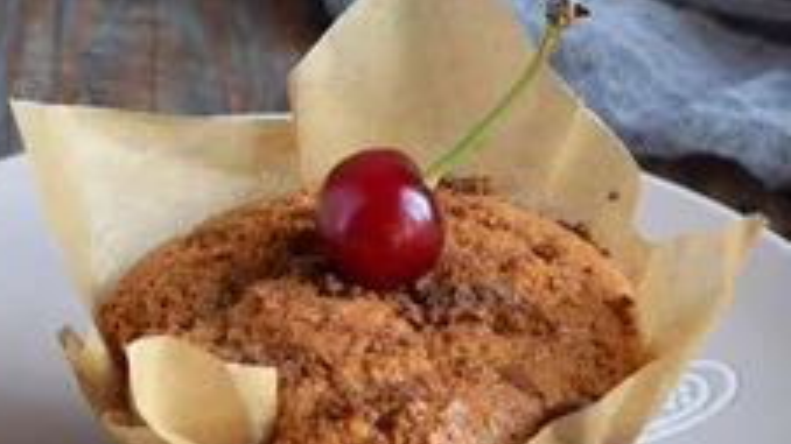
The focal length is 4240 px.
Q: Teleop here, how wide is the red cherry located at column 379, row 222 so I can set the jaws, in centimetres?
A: To fit around the red cherry located at column 379, row 222, the fingers should spread 2.0 centimeters.
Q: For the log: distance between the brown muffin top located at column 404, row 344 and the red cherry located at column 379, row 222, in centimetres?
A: The vector from the brown muffin top located at column 404, row 344 to the red cherry located at column 379, row 222 has a length of 1.8 centimeters.
